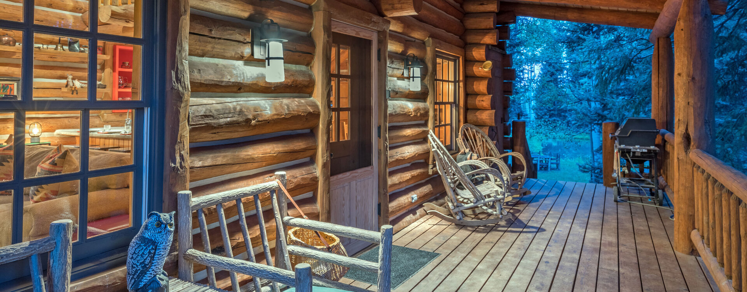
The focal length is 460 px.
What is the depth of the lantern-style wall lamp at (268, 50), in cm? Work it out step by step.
Edges: (270, 18), (268, 82)
True span: about 39.0 cm
Apparent span = sqrt((270 - 268)^2 + (82 - 18)^2) = 64 px
Distance = focal length * true span / apparent span = 460 * 39.0 / 64 = 280.3 cm
